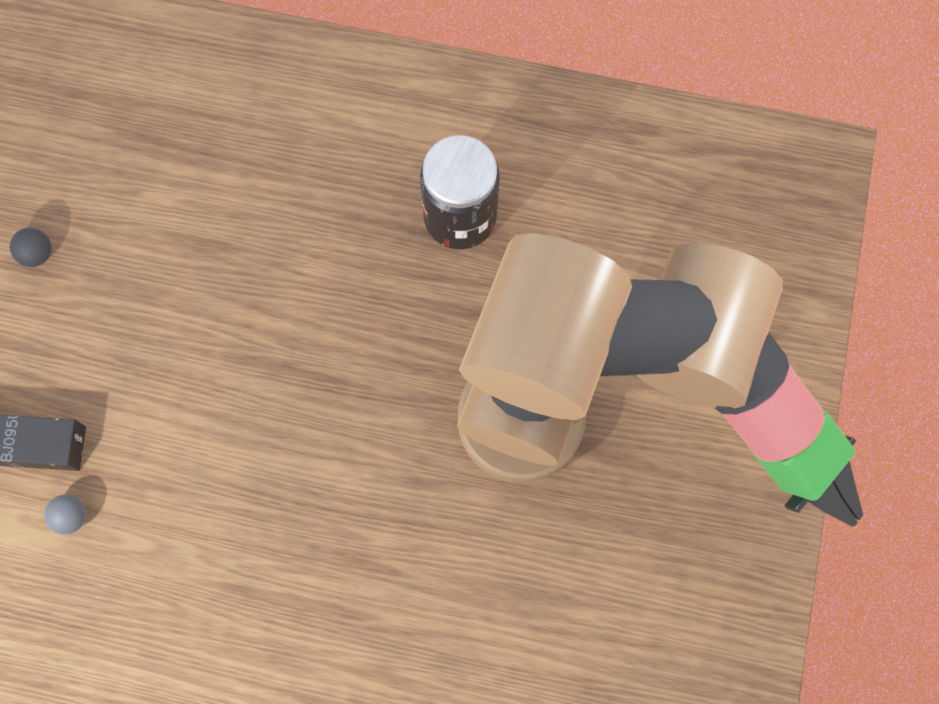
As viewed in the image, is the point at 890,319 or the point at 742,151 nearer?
the point at 742,151

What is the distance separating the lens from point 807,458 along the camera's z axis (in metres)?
1.053

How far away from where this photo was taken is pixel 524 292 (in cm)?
87.0

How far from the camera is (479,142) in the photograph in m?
1.194

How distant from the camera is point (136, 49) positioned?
1365 millimetres

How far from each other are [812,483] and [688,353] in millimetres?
200

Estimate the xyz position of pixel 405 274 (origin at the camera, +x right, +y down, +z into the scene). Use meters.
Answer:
(-0.070, -0.085, 1.297)

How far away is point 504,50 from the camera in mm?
2379

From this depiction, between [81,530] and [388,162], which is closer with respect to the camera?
[81,530]

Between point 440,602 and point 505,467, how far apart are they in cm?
15.2

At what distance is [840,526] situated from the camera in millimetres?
2138

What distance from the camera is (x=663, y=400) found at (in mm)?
1262

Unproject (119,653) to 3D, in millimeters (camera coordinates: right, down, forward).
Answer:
(-351, 302, 1192)

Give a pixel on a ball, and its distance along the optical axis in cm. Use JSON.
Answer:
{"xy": [30, 247], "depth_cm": 126.0}

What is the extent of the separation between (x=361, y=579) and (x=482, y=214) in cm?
39.2

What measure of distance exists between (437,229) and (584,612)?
42.6 centimetres

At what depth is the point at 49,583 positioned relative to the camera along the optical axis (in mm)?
1210

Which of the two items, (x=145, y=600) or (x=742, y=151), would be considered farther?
(x=742, y=151)
